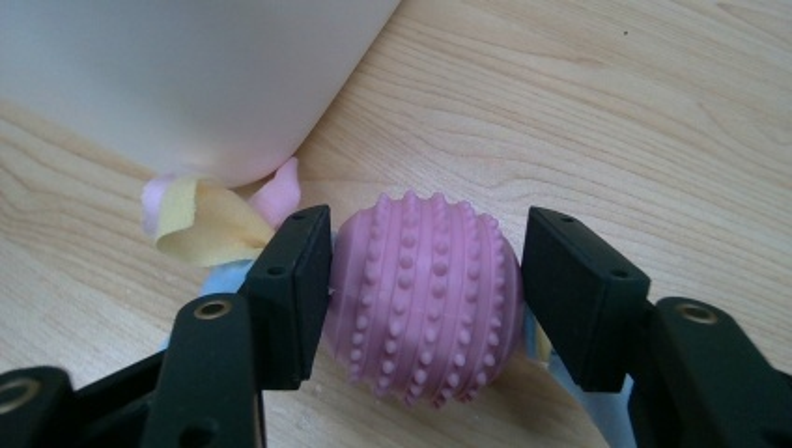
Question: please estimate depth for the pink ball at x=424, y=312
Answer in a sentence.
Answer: The camera is separated from the pink ball at x=424, y=312 by 91mm.

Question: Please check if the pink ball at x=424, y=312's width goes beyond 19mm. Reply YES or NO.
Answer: YES.

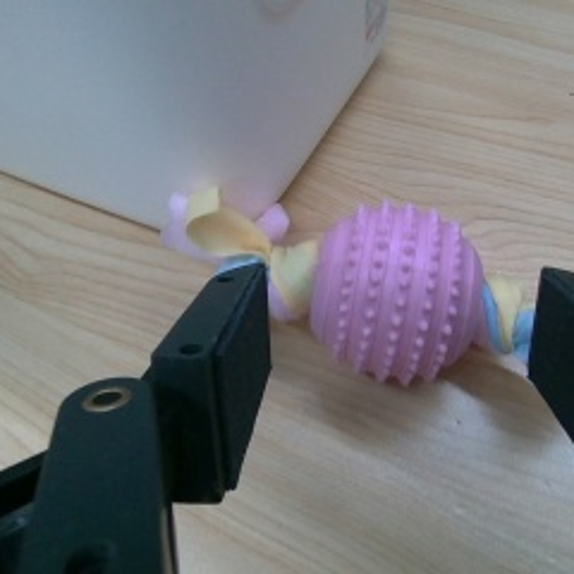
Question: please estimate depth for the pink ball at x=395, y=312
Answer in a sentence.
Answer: The camera is separated from the pink ball at x=395, y=312 by 149mm.

